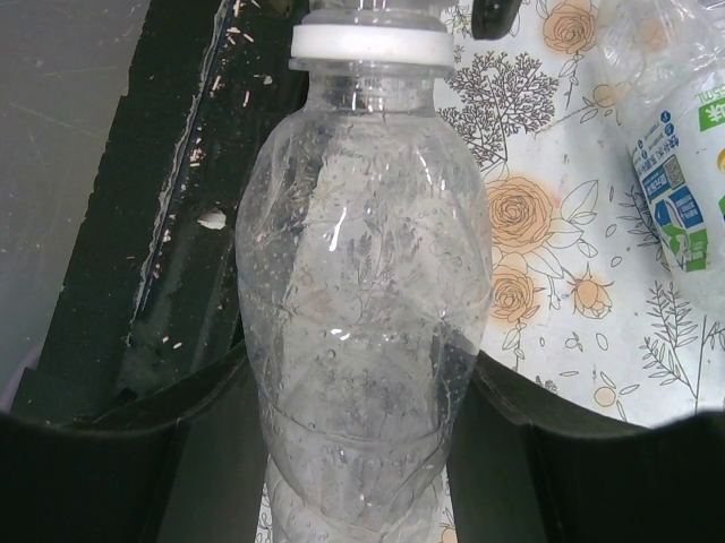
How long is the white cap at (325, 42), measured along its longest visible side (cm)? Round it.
Roughly 3 centimeters at its longest.

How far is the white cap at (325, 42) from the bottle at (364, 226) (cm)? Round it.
Around 3 centimeters, point to point.

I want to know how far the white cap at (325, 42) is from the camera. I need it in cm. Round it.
Its depth is about 8 centimeters.

